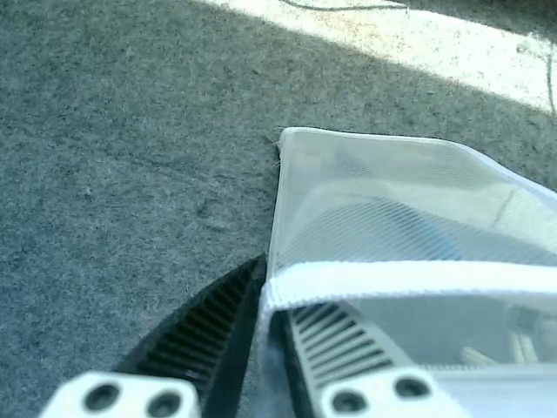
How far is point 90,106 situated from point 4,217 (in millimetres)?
101

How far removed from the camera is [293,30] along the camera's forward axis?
31.0cm

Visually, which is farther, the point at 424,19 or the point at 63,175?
the point at 424,19

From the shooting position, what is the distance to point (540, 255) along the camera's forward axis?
272mm

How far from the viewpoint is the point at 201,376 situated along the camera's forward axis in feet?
0.272

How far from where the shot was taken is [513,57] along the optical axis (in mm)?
306

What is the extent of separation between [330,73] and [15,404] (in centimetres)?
32.4

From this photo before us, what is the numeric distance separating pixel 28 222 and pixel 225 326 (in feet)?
0.818

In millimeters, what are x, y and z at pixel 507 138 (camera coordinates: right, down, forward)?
(171, -53, 295)

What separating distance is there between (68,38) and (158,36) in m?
0.071

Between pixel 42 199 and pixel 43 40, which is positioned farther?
pixel 43 40

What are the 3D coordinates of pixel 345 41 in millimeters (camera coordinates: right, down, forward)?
(52, -132, 308)

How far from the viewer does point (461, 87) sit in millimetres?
302

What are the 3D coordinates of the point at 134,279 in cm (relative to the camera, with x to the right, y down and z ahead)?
(-10.2, 4.9, 27.7)

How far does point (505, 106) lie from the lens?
299 mm

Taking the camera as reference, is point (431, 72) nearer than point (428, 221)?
No

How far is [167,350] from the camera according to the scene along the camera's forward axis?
0.294 ft

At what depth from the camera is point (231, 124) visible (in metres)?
0.297

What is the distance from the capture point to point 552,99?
30.0 centimetres

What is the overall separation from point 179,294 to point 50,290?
0.296 feet

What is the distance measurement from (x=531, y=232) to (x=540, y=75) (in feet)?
0.411
